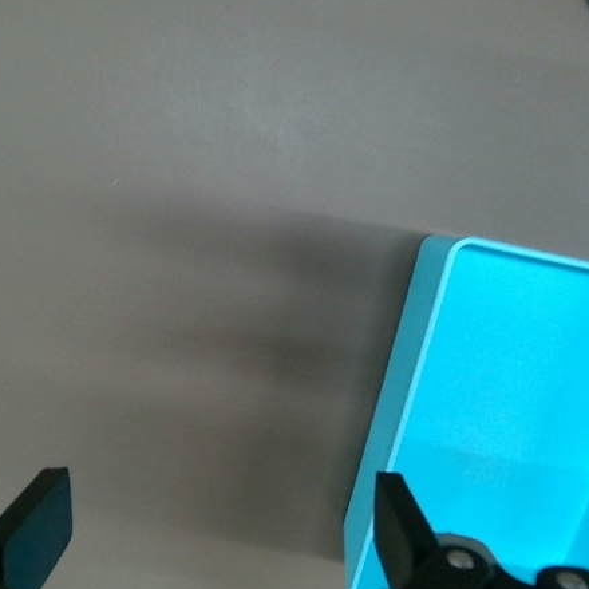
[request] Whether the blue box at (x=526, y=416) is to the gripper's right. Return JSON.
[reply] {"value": true}
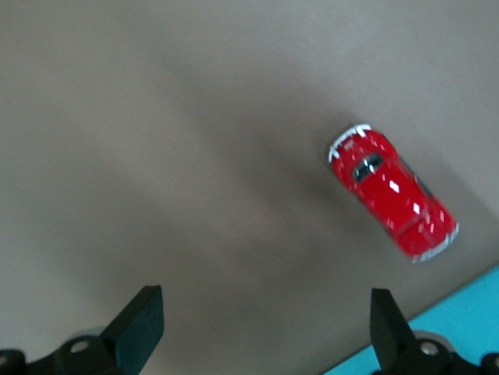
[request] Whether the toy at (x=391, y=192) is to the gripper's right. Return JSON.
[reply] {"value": true}
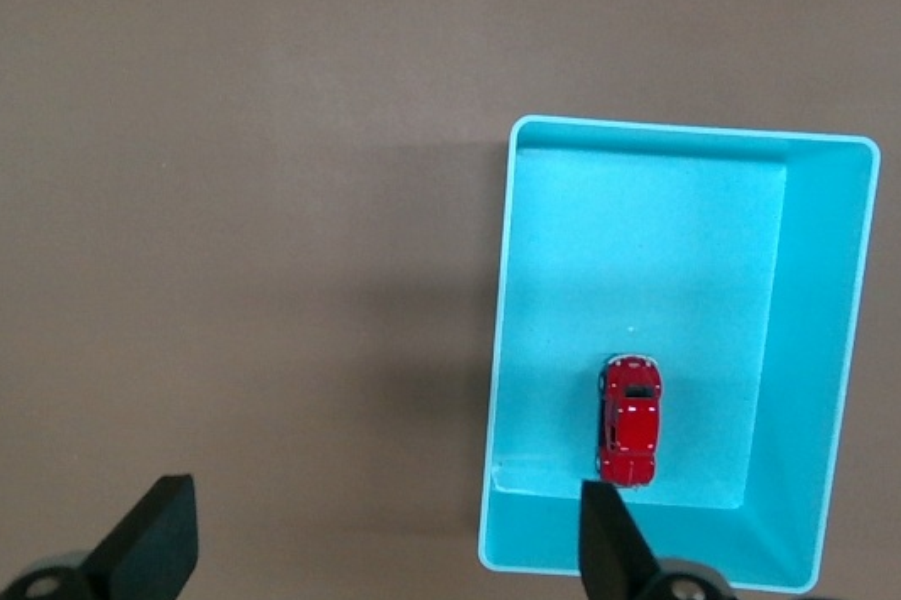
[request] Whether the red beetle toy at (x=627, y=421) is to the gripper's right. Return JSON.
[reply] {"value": true}
